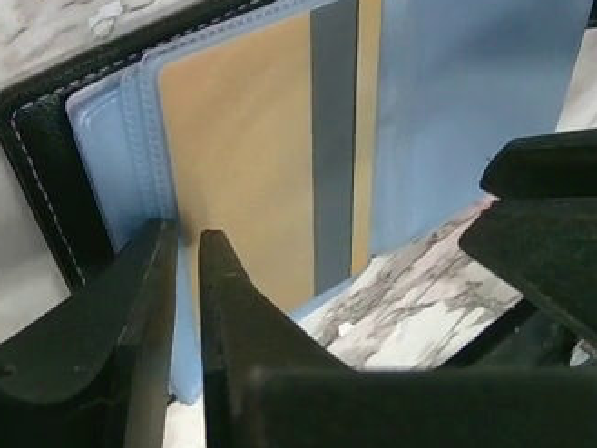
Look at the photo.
I want the one farther from the camera, the surface at (483,184) or the surface at (97,214).
(A) the surface at (97,214)
(B) the surface at (483,184)
B
Estimate the true distance between the surface at (483,184) and the surface at (97,214).
(A) 168 millimeters
(B) 88 millimeters
B
Does the surface at (153,167) sit beyond the 60 millimeters mark from the camera?
(A) Yes
(B) No
A
How much is the distance from the surface at (68,312) to the surface at (153,167)?
(A) 111 millimeters
(B) 233 millimeters
(C) 53 millimeters
C
How far away does the surface at (508,184) sit from the point where this was shot?
(A) 165 millimeters
(B) 83 millimeters
(C) 41 millimeters
(D) 331 millimeters
A
Report the point-to-point distance between the surface at (274,40) and the surface at (508,184).
(A) 93 millimeters
(B) 63 millimeters
B
